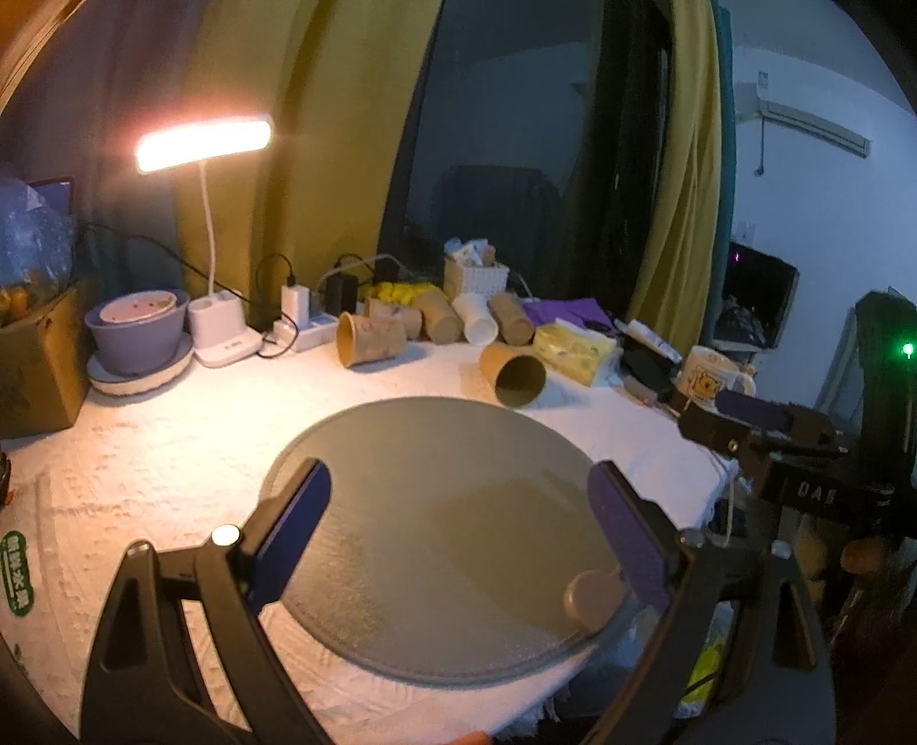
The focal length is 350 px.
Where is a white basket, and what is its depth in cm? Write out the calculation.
Position in the image: (482, 280)
Opposite edges: (444, 279), (506, 285)
Span in pixels = sqrt((506 - 444)^2 + (285 - 279)^2) = 62 px
Real span: about 11.9 cm
Distance = focal length * real span / span in pixels = 350 * 11.9 / 62 = 67.2 cm
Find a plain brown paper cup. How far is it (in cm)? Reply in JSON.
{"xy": [517, 329], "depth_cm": 58.8}
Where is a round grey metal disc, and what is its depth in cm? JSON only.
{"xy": [453, 536], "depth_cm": 24.4}
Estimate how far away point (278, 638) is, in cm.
14.5
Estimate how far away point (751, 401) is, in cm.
17.8
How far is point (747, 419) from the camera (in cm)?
17.9
